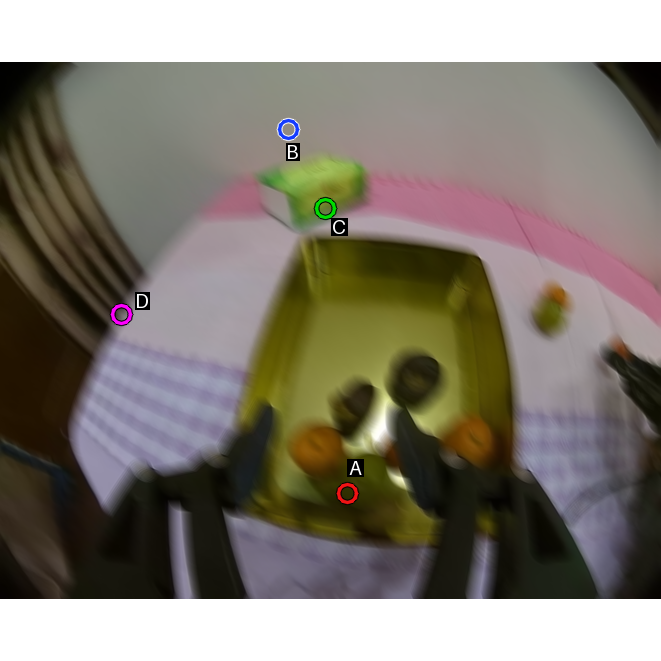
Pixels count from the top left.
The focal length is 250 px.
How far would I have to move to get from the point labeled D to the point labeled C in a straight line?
98.2 cm
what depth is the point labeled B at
34.1 cm
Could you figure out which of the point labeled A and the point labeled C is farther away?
the point labeled C
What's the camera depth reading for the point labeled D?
78.3 cm
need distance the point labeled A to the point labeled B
53.1 cm
